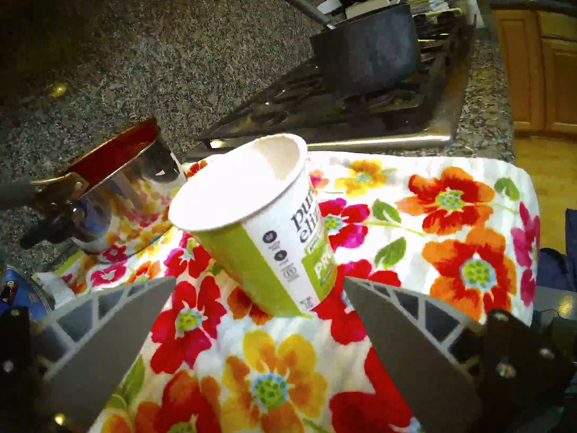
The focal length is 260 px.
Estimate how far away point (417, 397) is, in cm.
6.1
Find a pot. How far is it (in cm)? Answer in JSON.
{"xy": [106, 203], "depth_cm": 28.2}
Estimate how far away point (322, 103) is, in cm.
42.3
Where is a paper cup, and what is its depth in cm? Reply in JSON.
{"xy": [273, 259], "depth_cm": 13.0}
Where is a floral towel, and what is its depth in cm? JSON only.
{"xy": [231, 387], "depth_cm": 14.0}
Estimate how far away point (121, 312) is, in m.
0.077
